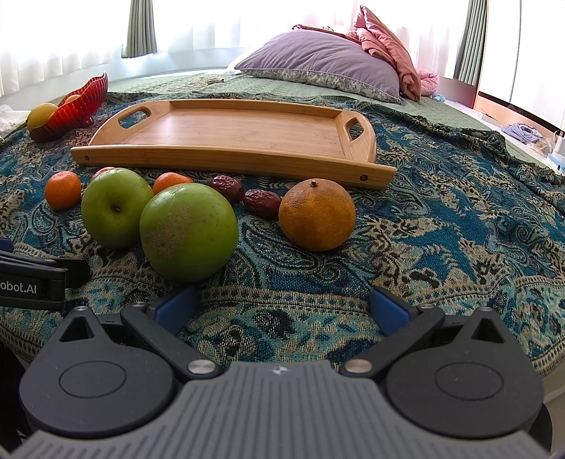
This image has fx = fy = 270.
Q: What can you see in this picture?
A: Several fruits and a wooden tray with handles rest on a patterned teal cloth, with a red basket, a purple pillow and curtains behind them and my gripper in front.
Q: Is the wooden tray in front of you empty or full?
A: It is empty.
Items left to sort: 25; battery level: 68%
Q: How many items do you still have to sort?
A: 25 items
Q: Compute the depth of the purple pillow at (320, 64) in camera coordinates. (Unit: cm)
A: 84.6 centimeters
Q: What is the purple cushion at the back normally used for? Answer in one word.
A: Resting
